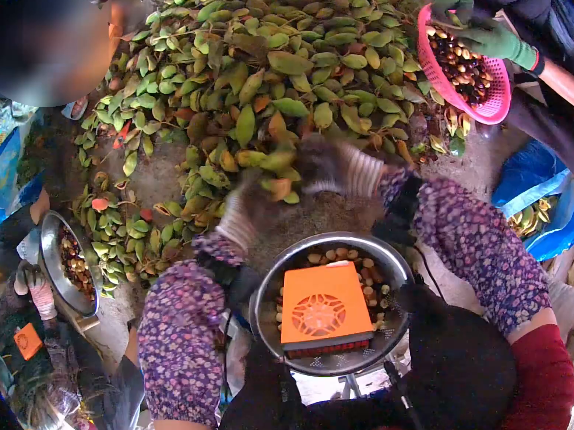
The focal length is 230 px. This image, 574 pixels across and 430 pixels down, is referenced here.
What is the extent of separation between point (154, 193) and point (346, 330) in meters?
0.508

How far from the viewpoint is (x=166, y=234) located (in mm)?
484

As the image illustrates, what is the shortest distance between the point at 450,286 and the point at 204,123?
793mm

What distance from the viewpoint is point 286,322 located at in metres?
0.205

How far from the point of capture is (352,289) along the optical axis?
222 millimetres

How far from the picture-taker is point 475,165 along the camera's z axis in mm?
453

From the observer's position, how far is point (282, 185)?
1.196 ft

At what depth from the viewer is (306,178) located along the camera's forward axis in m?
0.387

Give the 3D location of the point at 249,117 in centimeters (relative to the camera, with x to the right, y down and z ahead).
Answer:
(-6.8, -17.0, 36.9)

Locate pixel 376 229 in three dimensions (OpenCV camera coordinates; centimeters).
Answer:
(20.6, 3.3, 49.1)

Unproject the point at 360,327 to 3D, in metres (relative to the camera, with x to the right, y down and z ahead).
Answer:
(0.065, 0.102, 0.179)

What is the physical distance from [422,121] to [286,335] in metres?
0.509

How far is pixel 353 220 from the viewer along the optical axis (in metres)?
0.482

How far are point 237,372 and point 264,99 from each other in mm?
558

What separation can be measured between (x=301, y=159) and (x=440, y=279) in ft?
1.746

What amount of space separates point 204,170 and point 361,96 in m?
0.345

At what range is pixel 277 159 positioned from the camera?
0.366m

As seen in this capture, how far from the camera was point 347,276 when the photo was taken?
0.240 metres
